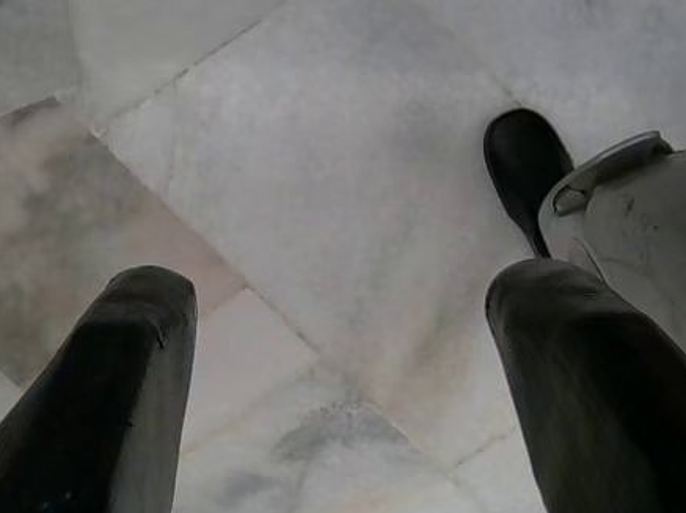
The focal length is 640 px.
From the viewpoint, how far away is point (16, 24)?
0.64 m

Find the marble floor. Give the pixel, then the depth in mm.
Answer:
[310,127], 635 mm

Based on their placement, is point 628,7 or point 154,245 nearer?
point 628,7

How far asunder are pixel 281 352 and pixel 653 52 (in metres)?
0.46

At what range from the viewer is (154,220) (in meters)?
0.67

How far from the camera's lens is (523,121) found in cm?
60.7

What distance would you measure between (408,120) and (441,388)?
28.1 centimetres

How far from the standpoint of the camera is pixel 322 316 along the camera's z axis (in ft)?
2.23

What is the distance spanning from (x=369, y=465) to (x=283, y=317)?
0.634 feet

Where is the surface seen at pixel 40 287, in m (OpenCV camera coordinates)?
(-0.348, 0.036, 0.712)

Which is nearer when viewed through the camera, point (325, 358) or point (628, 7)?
point (628, 7)

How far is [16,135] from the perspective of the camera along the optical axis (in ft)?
2.19

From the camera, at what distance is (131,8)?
0.62m

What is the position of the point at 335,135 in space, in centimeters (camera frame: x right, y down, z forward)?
(-0.8, -12.0, 63.5)

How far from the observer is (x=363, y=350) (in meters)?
0.68

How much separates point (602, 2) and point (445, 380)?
393 millimetres

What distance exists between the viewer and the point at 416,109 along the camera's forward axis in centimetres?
62.2

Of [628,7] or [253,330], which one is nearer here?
[628,7]
